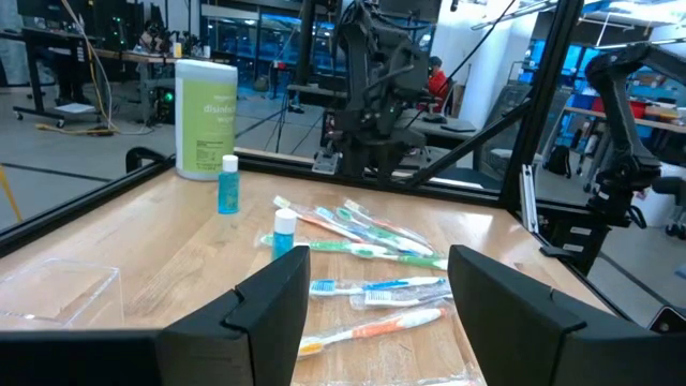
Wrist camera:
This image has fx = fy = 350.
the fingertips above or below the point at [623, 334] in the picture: above
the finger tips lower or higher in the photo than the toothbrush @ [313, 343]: higher
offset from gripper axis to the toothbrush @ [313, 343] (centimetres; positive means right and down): -4.0, 17.8
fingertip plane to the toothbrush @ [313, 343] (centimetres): 15.4
